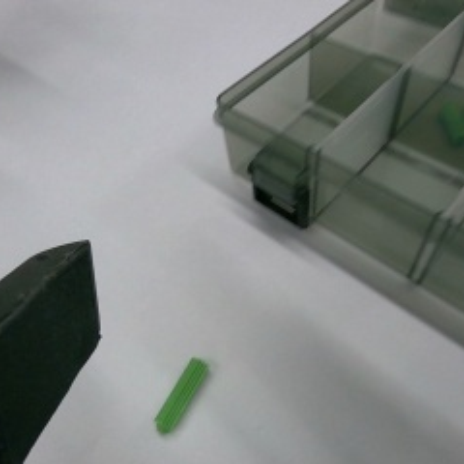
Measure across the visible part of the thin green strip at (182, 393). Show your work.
Real size ≈ 2.6 cm
Edges: (160, 432), (202, 361)
Size in the image = √((202 − 160)² + (432 − 361)²) = 82 px
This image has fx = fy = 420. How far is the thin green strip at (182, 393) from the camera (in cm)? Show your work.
Depth = focal length × real size / size in the image = 420 × 2.6 / 82 = 13.3 cm
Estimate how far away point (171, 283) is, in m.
0.17
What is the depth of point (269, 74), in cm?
18.6
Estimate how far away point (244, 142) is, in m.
0.17
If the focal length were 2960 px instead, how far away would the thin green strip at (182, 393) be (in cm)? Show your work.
Depth = focal length × real size / size in the image = 2960 × 2.6 / 82 = 93.9 cm
